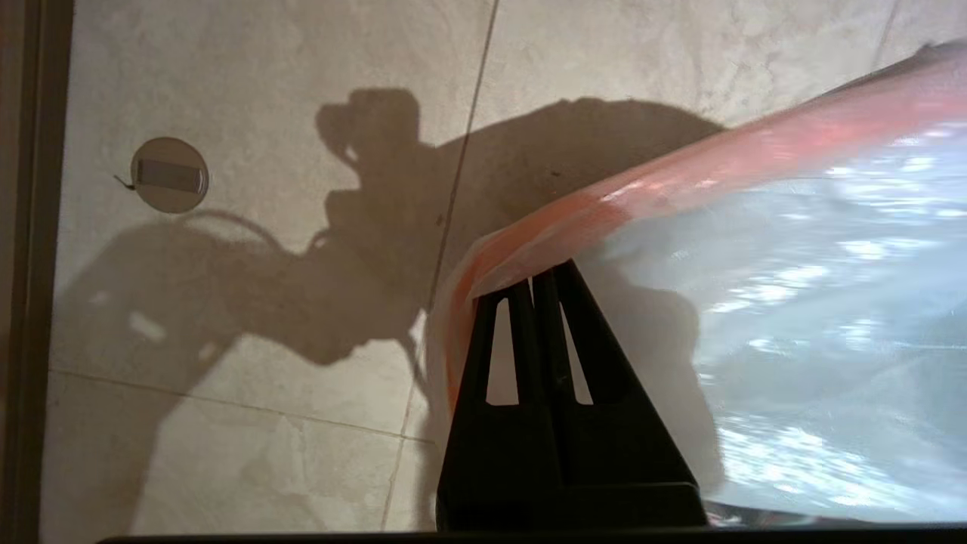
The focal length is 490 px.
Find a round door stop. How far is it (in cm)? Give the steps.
Position in the image: (169, 171)
Edge pixels: (131, 175), (208, 175)
Size in the image = 208 - 131 = 77 px
Actual size ≈ 6.3 cm
Distance = focal length × actual size / size in the image = 490 × 6.3 / 77 = 40.1 cm
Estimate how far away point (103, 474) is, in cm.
44.2
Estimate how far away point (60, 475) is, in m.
0.441
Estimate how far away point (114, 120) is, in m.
0.389
